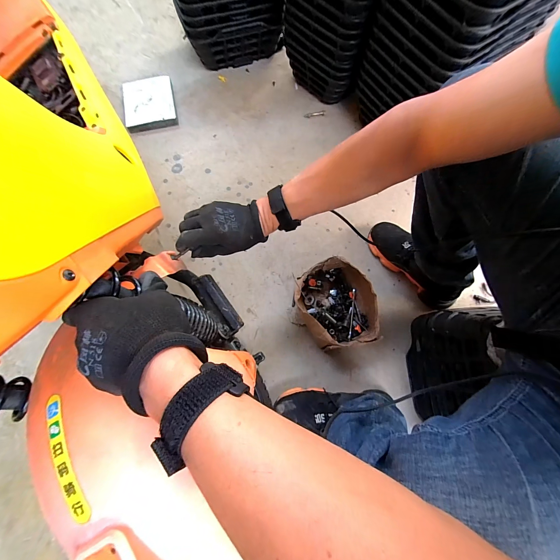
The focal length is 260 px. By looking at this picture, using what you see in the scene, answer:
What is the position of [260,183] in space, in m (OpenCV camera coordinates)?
(-0.057, -0.290, 0.772)

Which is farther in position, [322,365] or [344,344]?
[322,365]

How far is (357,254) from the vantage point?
2.338 feet

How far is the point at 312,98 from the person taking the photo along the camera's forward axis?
86.7cm

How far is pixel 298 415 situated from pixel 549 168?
0.548m

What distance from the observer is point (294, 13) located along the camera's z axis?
67.9 centimetres

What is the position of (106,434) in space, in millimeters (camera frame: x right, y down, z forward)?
(-149, 133, 221)

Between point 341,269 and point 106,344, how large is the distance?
1.855ft

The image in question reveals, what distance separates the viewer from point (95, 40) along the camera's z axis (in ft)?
3.075

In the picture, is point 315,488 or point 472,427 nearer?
point 315,488

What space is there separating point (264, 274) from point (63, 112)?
1.760 feet

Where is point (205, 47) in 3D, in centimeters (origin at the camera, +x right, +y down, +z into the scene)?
(-23.2, -72.9, 80.5)

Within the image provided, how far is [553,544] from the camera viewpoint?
0.155 metres

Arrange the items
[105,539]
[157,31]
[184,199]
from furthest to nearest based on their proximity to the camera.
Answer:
[157,31], [184,199], [105,539]

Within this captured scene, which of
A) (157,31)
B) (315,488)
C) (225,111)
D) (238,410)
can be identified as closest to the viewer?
(315,488)

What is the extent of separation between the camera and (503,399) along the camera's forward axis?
0.973ft

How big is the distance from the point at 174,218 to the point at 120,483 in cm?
65.5

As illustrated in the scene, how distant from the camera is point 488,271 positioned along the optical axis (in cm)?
41.1

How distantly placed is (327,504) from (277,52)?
3.947 feet

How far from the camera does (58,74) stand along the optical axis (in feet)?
1.761

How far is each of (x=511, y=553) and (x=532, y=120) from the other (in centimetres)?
30.8

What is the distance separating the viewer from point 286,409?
0.543m

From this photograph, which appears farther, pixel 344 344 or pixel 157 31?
pixel 157 31
